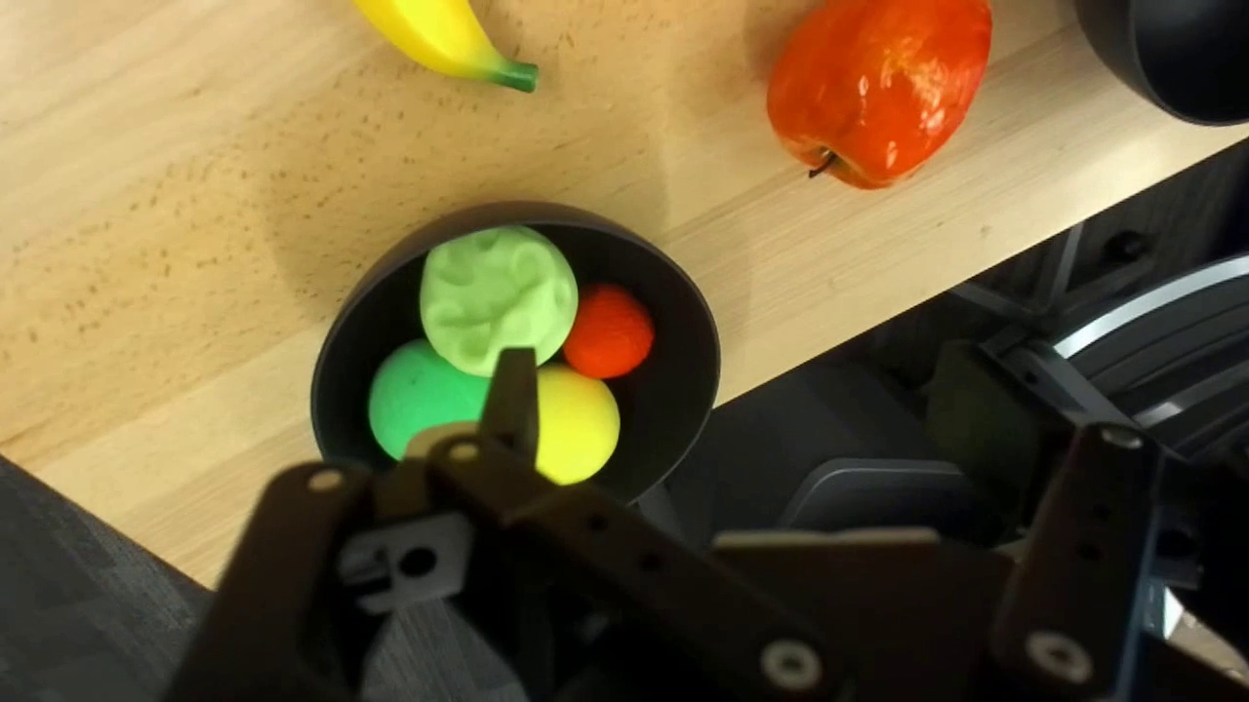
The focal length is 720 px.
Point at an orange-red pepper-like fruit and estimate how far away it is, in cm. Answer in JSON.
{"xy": [878, 74], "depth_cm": 25.7}
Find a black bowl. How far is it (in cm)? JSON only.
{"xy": [665, 393], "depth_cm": 34.9}
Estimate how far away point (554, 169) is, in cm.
31.3
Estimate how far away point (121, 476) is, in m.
0.34
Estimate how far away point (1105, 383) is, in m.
1.18
